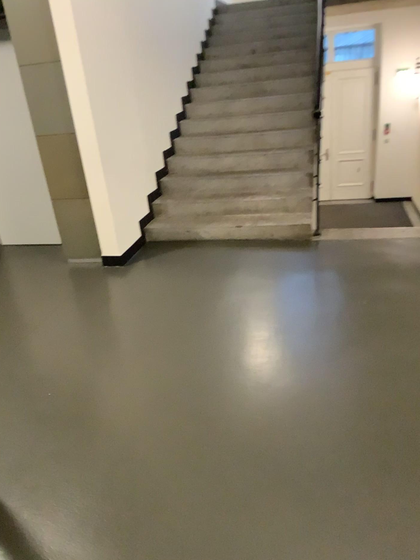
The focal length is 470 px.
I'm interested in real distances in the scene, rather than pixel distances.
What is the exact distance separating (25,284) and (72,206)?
2.41 feet

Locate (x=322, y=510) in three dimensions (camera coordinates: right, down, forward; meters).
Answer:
(0.39, 0.80, 1.66)

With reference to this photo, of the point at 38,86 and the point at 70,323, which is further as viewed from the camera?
the point at 38,86

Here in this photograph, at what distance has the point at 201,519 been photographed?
168cm

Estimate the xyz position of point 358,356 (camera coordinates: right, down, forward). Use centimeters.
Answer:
(77, 40, 246)

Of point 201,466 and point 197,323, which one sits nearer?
point 201,466

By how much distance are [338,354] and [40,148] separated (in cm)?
283

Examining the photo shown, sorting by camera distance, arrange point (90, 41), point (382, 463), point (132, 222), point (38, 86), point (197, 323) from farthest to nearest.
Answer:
point (132, 222) > point (38, 86) > point (90, 41) > point (197, 323) > point (382, 463)

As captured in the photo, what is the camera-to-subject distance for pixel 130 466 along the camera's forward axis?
6.34 ft

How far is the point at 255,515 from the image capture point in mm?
1676

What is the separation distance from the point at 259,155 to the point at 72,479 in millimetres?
3740

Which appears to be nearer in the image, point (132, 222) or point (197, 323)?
point (197, 323)

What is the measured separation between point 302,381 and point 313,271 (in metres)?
1.28

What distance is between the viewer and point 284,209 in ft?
14.0

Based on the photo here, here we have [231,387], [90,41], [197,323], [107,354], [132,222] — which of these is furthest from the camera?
[132,222]

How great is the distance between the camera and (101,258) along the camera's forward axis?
3968mm

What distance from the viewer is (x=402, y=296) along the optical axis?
117 inches

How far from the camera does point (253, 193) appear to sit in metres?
4.50

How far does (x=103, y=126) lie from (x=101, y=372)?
78.7 inches

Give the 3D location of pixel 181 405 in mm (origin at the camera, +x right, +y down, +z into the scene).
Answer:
(-134, 594, 2246)

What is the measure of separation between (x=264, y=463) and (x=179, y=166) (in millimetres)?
3670

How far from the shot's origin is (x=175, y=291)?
11.0 feet

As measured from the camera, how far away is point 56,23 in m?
3.15
